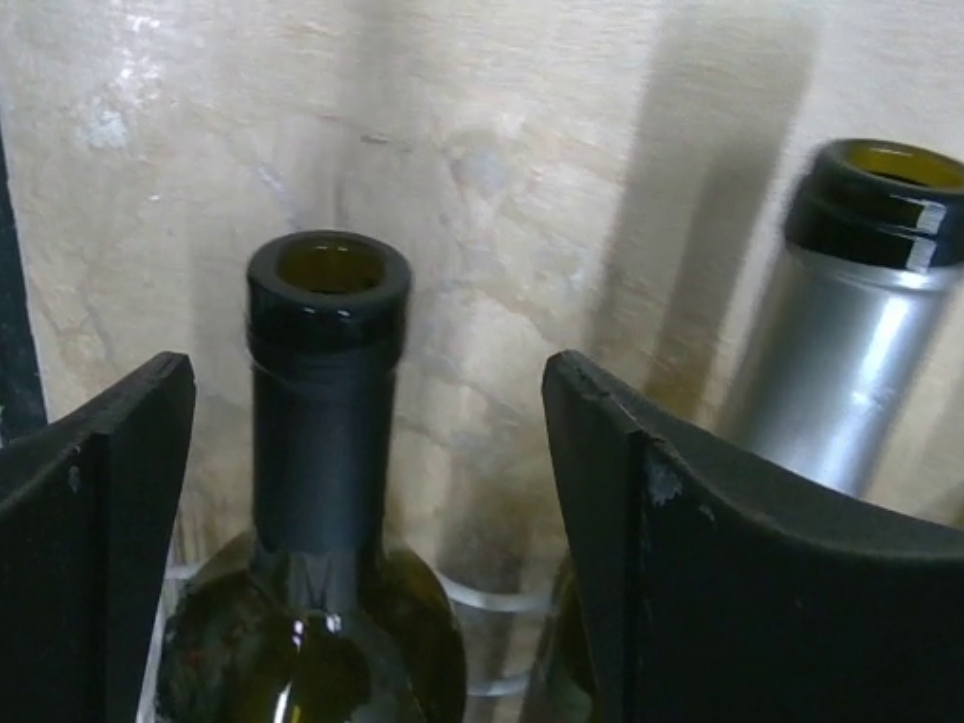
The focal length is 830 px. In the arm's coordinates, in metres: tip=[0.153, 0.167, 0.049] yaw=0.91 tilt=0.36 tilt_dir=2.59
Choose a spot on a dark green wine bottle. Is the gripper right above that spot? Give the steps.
Dark green wine bottle: at (323, 321)
Where the gripper would land: (367, 365)
Offset right in the image ≈ -0.006 m
Offset up in the image ≈ 0.018 m
Image right, in the arm's axes = (cos(yaw), sin(yaw)) = (cos(0.91), sin(0.91)) = (0.614, 0.790)
Image up, in the arm's axes = (-sin(yaw), cos(yaw)) = (-0.790, 0.614)
Move = offset right × image right + offset up × image up = -0.006 × (0.614, 0.790) + 0.018 × (-0.790, 0.614) = (-0.018, 0.006) m
Goal = tip + move = (0.153, 0.167) + (-0.018, 0.006) = (0.135, 0.173) m
Distance to move = √((-0.018)² + 0.006²) = 0.019 m
Lined up (within 0.02 m)? 0.019 < 0.02, so yes
